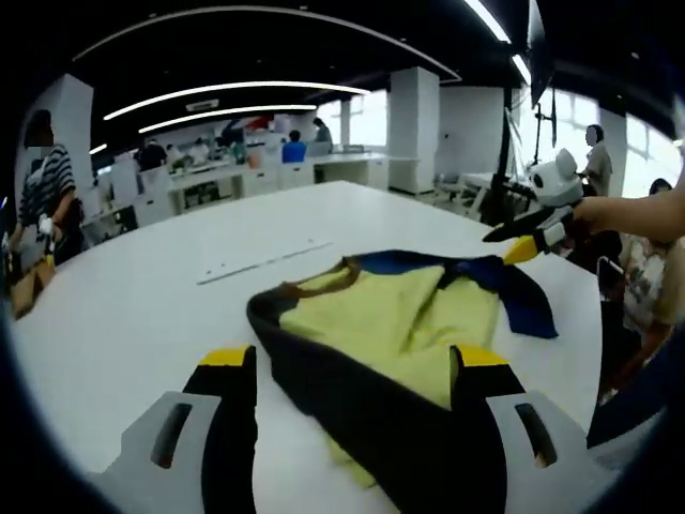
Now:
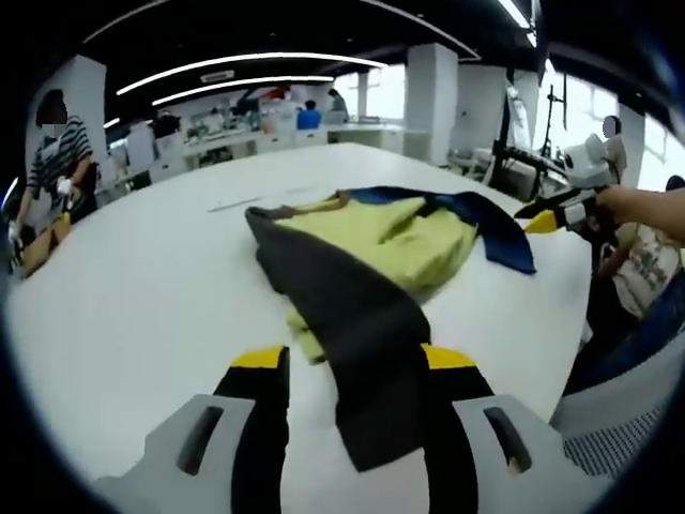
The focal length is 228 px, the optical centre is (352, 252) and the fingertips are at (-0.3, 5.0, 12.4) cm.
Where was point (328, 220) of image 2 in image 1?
[340, 307]
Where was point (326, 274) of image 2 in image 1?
[361, 406]
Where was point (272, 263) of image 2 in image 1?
[290, 382]
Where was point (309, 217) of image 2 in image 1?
[318, 302]
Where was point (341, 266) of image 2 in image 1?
[372, 389]
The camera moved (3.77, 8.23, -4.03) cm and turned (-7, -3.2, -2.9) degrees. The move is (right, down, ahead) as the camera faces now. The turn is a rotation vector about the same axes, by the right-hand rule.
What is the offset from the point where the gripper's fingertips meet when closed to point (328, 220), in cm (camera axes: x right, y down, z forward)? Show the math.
Match in image 1: (340, 307)
Lens distortion: small
Without the rotation = (340, 307) rotated by (7, 3.2, 2.9) degrees = (351, 278)
Parallax in y = 278 - 220 = 58 px
Pixels from centre = 278 - 252 = 26 px
Depth = (focal length * move down - pixels from centre * move ahead) / parallax = (228 * 8.23 - 26 * (-4.03)) / 58 = (1876.44 - (-104.78)) / 58 = 1981.22 / 58 = 34.2 cm
Right of the camera = (x - centre x) * depth / focal length = (328 - 352) * 34.2 / 228 = -3.6 cm
Down from the camera = (y - centre y) * depth / focal length = (220 - 252) * 34.2 / 228 = -4.8 cm
Offset = (right, down, depth) - fingertips = (-3.6, -4.8, 34.2) - (-0.3, 5.0, 12.4) = (-3.3, -9.8, 21.8) cm
Would closing now pinch that exact spot? no
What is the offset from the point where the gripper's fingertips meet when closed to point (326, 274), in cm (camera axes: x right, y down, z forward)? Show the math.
Match in image 1: (361, 406)
Lens distortion: too large to triangulate
Depth by eye: about 19.9 cm
Right of the camera = (x - centre x) * depth / focal length = (326 - 352) * 19.9 / 228 = -2.3 cm
Down from the camera = (y - centre y) * depth / focal length = (274 - 252) * 19.9 / 228 = 1.9 cm
Offset = (right, down, depth) - fingertips = (-2.3, 1.9, 19.9) - (-0.3, 5.0, 12.4) = (-2.0, -3.1, 7.5) cm
Would closing now pinch that exact spot? no
